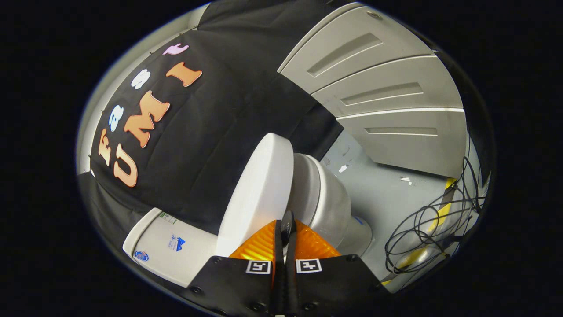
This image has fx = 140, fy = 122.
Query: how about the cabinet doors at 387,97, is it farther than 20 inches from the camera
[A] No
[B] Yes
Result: [A]
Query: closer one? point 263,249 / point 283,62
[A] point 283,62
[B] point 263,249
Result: [B]
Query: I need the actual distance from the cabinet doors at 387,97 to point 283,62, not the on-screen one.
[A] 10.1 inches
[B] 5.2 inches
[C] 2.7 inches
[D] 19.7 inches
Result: [A]
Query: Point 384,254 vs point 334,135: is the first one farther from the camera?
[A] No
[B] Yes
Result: [A]
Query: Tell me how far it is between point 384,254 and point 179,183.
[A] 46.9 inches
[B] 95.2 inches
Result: [A]
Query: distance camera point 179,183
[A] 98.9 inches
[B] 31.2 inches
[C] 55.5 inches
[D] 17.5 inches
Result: [B]
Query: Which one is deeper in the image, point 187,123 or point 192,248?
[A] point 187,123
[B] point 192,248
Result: [A]
